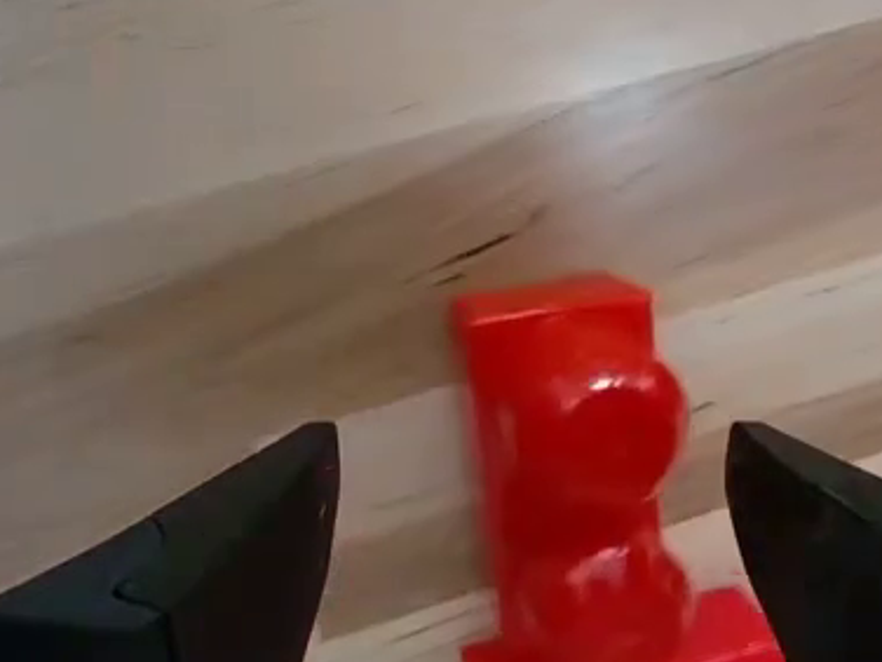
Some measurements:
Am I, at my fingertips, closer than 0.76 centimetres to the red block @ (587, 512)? No.
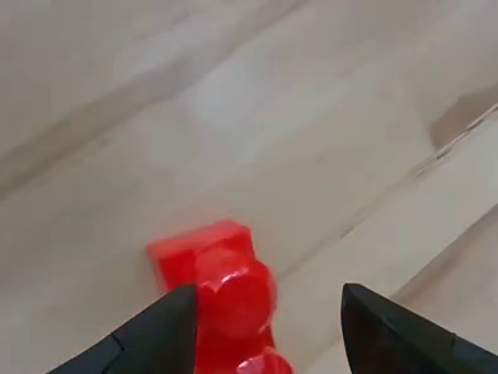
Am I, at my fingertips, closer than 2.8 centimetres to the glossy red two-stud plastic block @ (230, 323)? Yes.
